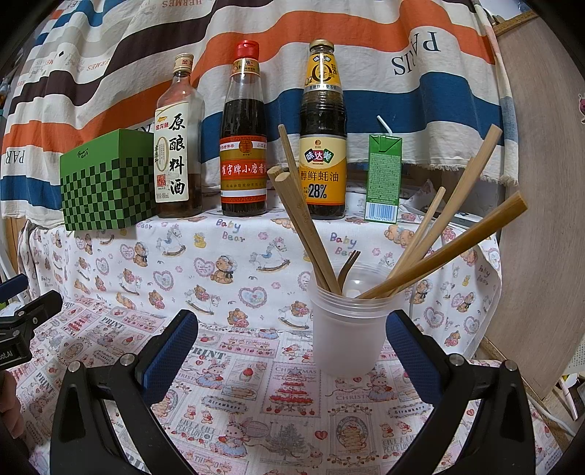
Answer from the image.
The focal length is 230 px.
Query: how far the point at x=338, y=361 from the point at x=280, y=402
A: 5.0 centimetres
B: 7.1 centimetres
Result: B
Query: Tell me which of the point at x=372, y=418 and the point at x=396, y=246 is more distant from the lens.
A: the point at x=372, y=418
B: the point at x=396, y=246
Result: B
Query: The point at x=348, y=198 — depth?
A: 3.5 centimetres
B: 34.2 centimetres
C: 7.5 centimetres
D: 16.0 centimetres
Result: B
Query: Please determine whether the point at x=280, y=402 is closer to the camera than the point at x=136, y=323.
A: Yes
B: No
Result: A
